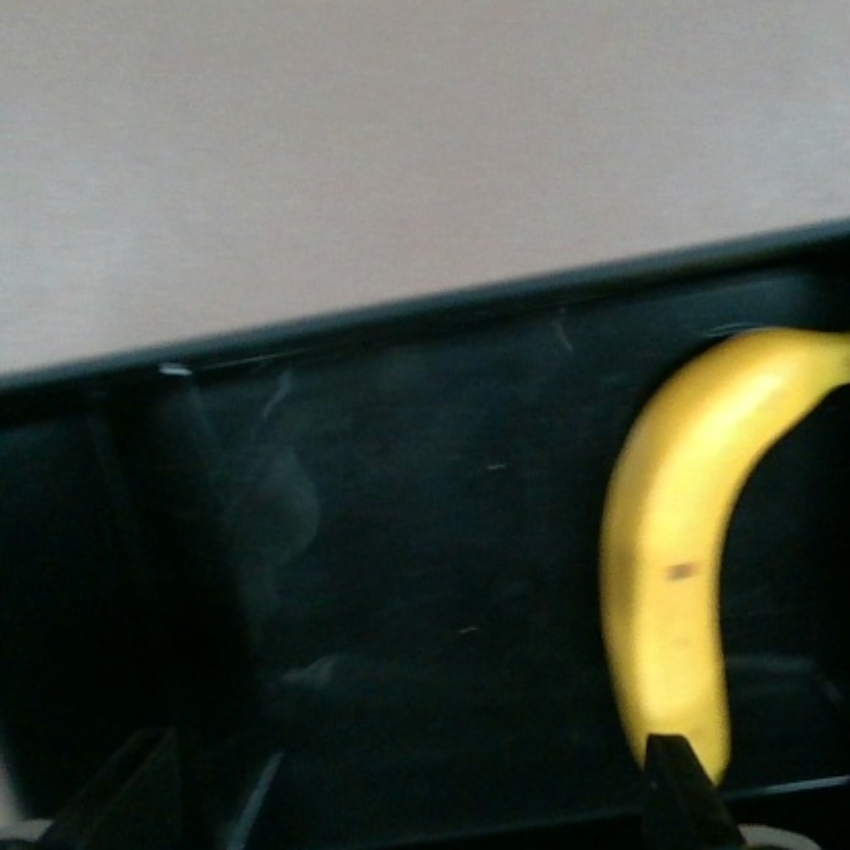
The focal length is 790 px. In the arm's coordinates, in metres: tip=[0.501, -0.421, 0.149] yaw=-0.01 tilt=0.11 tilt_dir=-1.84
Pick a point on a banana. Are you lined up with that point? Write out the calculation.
Banana: pixel (679, 571)
Spot straight below the gripper: (446, 559)
Gap right in the picture ~ 0.082 m
Gap up in the picture ~ 0.007 m
Picture right, in the arm's axes = (cos(yaw), sin(yaw)) = (cos(-0.01), sin(-0.01)) = (1.000, -0.010)
Picture up, in the arm's axes = (-sin(yaw), cos(yaw)) = (0.010, 1.000)
Move = gap right * picture right + gap up * picture up = 0.082 * (1.000, -0.010) + 0.007 * (0.010, 1.000) = (0.082, 0.006) m
Target = tip + move = (0.501, -0.421) + (0.082, 0.006) = (0.583, -0.415) m
Length of the move = sqrt(0.082**2 + 0.006**2) = 0.082 m
Lined up (within 0.02 m)? 0.082 >= 0.02, so no
